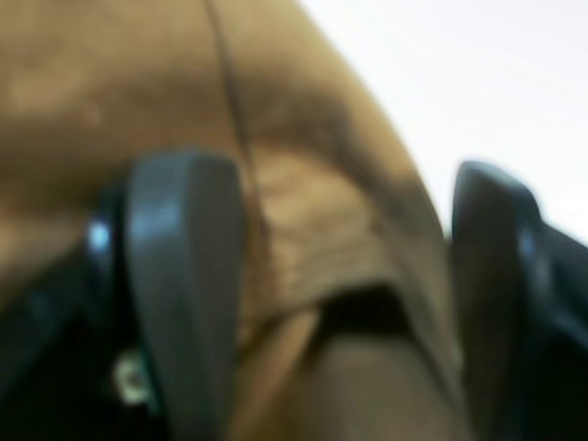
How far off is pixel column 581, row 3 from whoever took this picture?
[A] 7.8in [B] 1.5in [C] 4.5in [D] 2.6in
C
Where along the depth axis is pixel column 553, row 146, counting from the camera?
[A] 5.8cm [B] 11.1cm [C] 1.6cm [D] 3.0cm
B
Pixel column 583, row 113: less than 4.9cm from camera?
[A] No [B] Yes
A
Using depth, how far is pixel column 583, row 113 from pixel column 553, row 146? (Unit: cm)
0.8cm.
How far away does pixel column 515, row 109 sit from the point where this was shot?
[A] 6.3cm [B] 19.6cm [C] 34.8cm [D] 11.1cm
D
